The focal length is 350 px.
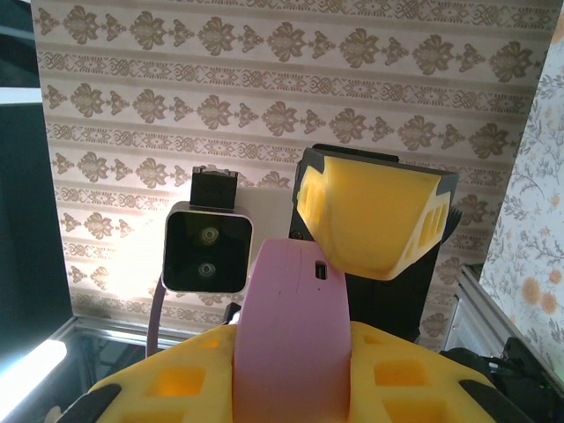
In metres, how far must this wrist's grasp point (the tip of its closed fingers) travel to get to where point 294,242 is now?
0.028

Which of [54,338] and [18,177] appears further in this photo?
[18,177]

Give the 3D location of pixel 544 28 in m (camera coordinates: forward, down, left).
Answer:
(0.593, -0.317, -0.451)

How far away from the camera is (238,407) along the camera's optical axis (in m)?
0.070

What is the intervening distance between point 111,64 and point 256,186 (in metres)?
0.382

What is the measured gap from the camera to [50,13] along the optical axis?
0.674 m

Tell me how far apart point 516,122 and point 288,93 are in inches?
17.20

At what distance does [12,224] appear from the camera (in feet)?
4.809

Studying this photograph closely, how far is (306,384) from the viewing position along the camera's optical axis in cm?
7.0

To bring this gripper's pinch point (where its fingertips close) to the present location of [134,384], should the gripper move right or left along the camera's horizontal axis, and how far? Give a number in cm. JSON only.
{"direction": "left", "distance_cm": 3.1}

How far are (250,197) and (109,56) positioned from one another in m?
0.680

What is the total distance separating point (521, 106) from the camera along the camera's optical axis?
0.634 metres

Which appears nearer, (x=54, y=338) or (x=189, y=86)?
(x=189, y=86)

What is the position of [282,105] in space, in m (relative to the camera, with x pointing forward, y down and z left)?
(0.682, -0.210, 0.004)

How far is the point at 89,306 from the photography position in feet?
2.926

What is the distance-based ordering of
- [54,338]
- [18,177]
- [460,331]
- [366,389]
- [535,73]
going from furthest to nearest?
[18,177] > [54,338] > [460,331] > [535,73] > [366,389]

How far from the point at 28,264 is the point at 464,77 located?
1805 millimetres

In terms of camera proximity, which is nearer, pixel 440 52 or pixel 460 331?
pixel 440 52

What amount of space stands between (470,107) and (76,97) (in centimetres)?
79.7

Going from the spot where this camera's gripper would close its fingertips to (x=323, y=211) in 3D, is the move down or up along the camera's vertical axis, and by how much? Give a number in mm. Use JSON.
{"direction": "up", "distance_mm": 36}

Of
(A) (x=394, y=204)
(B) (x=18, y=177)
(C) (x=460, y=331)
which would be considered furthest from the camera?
(B) (x=18, y=177)

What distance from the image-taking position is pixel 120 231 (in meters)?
0.809

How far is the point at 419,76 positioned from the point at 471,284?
0.425m

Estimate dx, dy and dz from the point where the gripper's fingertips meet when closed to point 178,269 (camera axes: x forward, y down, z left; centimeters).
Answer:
(7.3, -0.8, 5.2)

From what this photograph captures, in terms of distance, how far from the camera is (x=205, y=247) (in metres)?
0.166

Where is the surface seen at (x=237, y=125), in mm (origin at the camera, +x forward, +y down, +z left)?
(703, -175, 96)

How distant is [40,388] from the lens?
0.637 m
